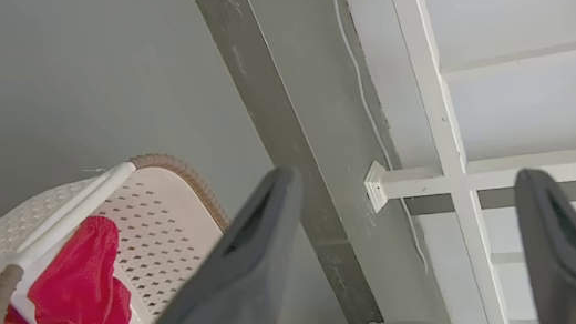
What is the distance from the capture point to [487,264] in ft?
3.214

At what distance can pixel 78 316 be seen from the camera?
0.429 m

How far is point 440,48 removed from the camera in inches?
41.01

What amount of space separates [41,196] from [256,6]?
393 millimetres

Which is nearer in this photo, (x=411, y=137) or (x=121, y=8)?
(x=121, y=8)

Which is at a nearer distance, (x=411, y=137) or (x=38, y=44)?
(x=38, y=44)

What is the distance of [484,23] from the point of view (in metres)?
0.988

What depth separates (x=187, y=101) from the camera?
718mm

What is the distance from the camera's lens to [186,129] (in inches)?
27.88

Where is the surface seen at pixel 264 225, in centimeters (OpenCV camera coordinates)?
(-0.4, 1.1, 9.5)

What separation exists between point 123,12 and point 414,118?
26.59 inches

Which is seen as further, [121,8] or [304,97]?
[304,97]

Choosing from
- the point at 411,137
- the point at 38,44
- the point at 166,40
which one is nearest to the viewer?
the point at 38,44

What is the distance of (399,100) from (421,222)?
293 millimetres

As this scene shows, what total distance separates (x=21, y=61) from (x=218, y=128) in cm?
27.3

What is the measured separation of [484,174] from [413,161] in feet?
1.084

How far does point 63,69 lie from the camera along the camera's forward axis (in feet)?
1.880

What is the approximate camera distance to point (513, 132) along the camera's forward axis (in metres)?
1.073

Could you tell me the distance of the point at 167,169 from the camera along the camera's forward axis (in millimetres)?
486

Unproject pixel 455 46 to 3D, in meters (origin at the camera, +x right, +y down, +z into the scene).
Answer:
(0.330, -0.231, 1.033)

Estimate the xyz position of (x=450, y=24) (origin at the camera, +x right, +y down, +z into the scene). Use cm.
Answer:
(31.3, -26.8, 101.3)

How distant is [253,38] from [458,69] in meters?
0.316

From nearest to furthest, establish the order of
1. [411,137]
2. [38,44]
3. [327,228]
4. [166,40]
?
[38,44] → [166,40] → [327,228] → [411,137]
